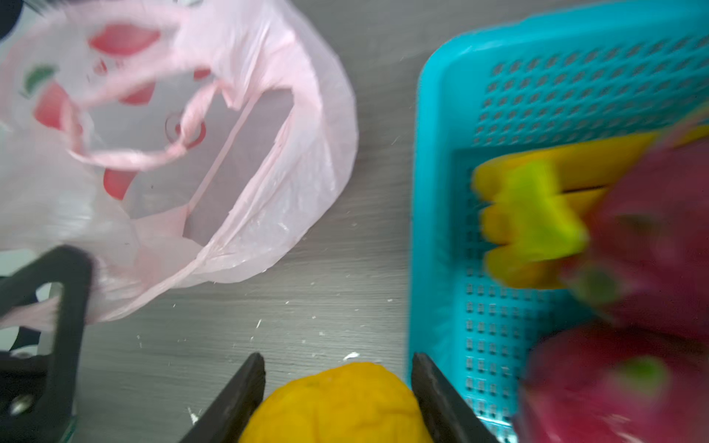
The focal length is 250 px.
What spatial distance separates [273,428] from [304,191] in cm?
15.2

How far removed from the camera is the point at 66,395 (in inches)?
4.90

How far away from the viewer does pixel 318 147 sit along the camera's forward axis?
0.602 feet

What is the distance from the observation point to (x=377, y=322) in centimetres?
25.1

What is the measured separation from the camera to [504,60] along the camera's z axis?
0.547 feet

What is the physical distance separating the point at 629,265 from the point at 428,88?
0.477ft

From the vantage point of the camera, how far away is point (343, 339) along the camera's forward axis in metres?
0.26

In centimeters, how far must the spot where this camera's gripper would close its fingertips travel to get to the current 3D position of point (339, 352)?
18.0

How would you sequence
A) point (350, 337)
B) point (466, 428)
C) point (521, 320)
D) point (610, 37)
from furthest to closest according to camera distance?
point (350, 337) → point (521, 320) → point (610, 37) → point (466, 428)

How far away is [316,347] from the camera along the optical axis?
10.45 inches

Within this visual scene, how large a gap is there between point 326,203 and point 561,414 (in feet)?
0.65

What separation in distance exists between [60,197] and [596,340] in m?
0.32

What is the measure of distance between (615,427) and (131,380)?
47.3 cm

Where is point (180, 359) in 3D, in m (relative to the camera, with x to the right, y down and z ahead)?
(-0.200, 0.161, 0.313)

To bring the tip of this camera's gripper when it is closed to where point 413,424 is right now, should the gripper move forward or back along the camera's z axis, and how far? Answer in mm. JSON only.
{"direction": "back", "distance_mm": 27}

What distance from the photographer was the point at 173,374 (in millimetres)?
312

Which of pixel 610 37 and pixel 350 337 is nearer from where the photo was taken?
pixel 610 37

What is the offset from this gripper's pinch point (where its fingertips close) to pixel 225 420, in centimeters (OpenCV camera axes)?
(-2.8, -0.3, -3.1)

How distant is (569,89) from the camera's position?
0.18m

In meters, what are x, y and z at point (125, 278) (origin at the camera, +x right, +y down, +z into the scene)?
(-0.124, 0.030, 0.144)

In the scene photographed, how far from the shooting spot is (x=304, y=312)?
0.907 ft

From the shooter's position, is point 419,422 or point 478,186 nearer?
point 419,422

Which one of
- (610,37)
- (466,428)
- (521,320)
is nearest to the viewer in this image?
(466,428)

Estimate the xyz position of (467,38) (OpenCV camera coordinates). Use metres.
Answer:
(0.086, -0.116, 0.167)

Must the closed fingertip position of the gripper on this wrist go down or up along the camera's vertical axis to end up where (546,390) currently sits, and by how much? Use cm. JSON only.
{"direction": "down", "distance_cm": 4.7}

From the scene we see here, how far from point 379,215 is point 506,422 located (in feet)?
0.65

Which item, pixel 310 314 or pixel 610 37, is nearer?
pixel 610 37
